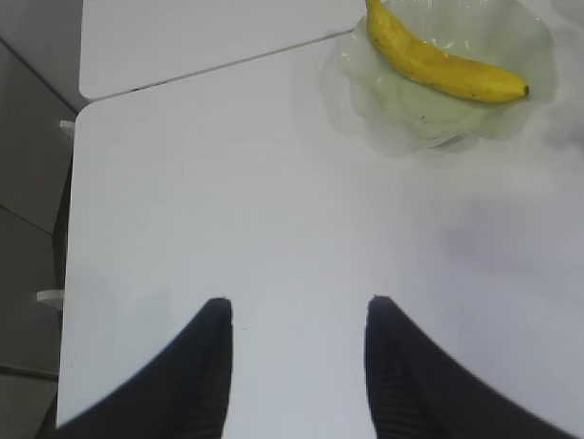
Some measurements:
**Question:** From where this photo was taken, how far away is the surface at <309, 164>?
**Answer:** ~53.6cm

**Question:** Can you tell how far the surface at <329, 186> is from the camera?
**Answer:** ~51.9cm

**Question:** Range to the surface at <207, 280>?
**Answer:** ~50.2cm

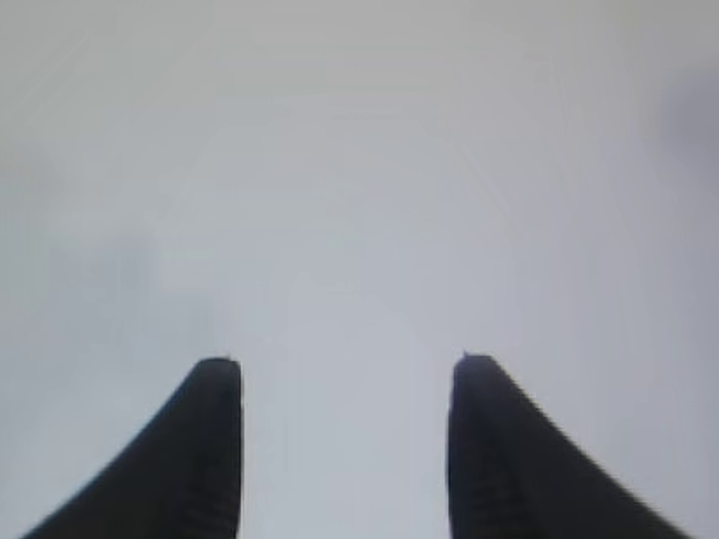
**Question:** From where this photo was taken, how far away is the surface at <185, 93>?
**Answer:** ~49.1cm

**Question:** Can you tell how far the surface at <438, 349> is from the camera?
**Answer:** ~43.4cm

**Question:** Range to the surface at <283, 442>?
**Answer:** ~44.4cm

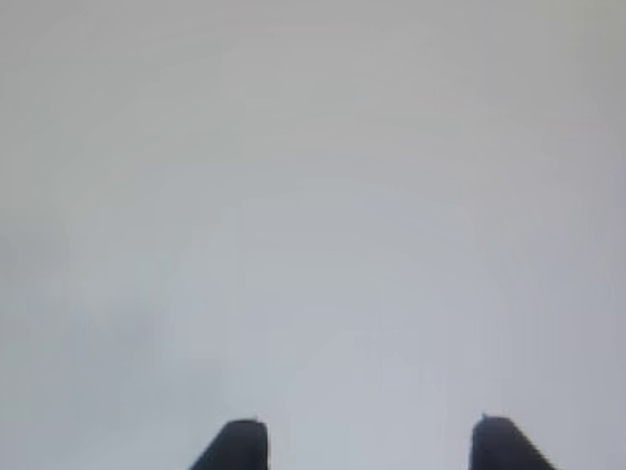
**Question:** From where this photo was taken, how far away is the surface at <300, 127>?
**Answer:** ~49.2cm

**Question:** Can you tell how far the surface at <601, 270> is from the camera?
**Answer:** ~42.1cm

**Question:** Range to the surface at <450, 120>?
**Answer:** ~46.7cm

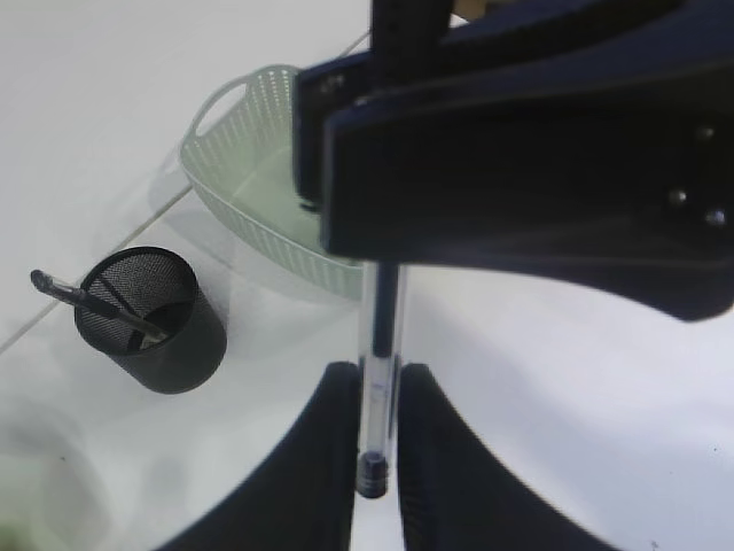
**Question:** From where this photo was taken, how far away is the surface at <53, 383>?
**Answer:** ~46.8cm

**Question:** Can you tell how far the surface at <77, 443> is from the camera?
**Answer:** ~44.7cm

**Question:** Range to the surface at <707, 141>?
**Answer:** ~7.4cm

